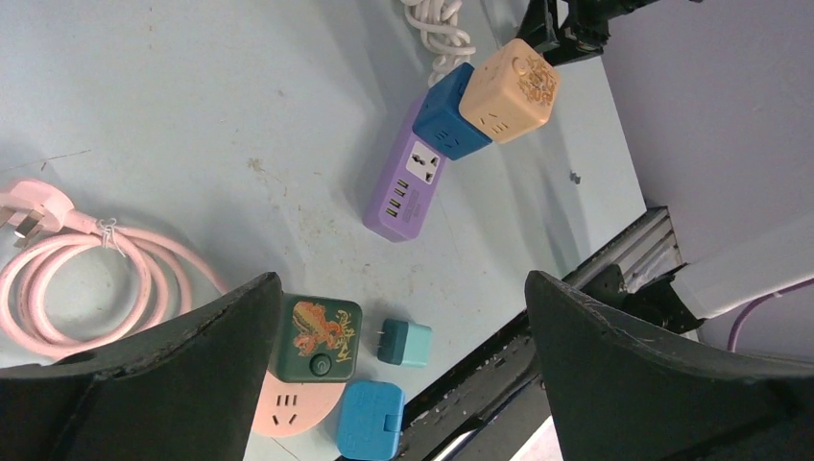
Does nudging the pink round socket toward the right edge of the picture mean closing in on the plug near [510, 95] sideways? yes
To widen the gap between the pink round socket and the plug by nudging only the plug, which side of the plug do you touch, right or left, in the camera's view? left
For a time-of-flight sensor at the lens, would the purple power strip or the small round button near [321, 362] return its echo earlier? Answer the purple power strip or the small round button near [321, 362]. the small round button
